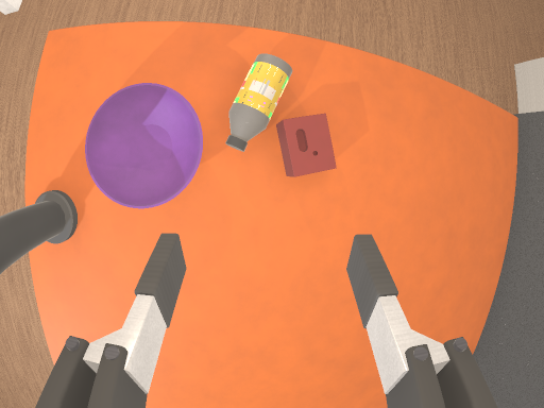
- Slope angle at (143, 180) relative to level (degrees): 31
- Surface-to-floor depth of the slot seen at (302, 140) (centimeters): 1.0
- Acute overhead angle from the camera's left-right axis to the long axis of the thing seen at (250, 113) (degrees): 66
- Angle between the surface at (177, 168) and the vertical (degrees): 55
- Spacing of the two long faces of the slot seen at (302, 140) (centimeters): 1.4
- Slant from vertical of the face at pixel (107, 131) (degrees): 46
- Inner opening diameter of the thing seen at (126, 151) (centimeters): 17.0
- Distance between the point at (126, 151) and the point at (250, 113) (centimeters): 20.3
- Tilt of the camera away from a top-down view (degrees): 13
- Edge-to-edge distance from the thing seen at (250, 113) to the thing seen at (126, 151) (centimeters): 3.5
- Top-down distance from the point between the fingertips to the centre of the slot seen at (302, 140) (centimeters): 12.4
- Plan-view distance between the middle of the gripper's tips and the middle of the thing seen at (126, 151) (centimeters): 14.9
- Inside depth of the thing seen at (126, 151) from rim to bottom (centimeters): 5.3
